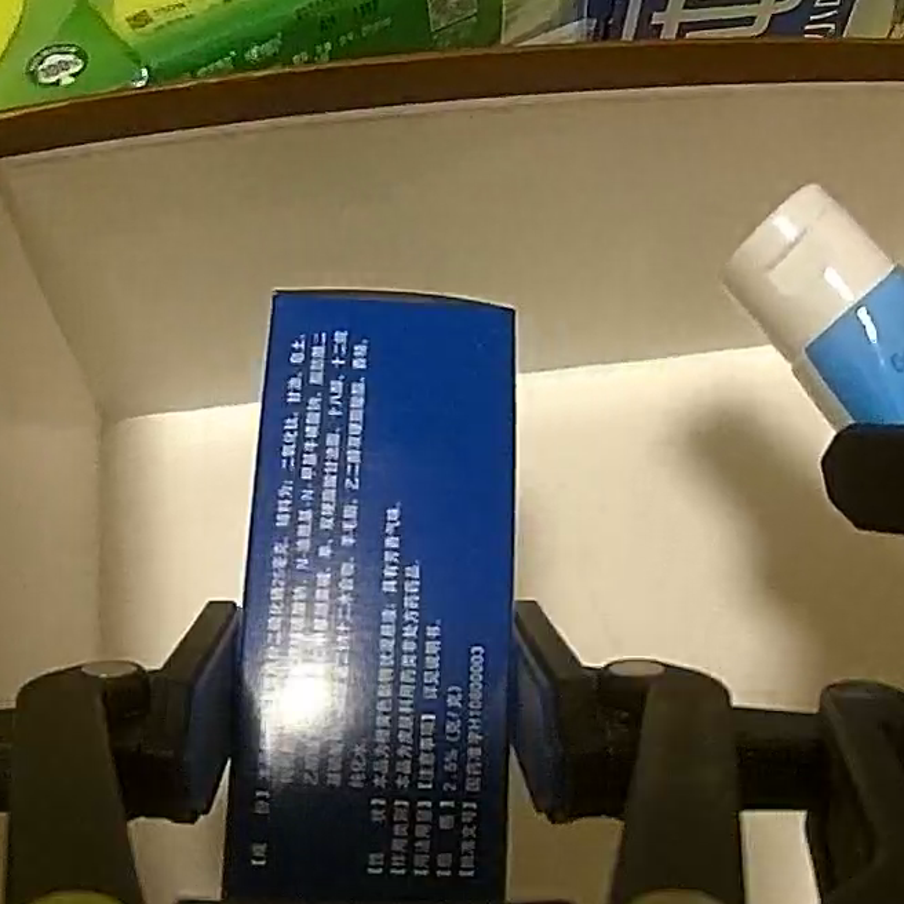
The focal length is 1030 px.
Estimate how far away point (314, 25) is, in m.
0.241
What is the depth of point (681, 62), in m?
0.199
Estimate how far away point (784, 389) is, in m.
0.288
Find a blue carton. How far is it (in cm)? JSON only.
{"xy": [368, 788], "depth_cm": 13.0}
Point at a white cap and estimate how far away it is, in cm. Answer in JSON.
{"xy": [804, 266], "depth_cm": 17.2}
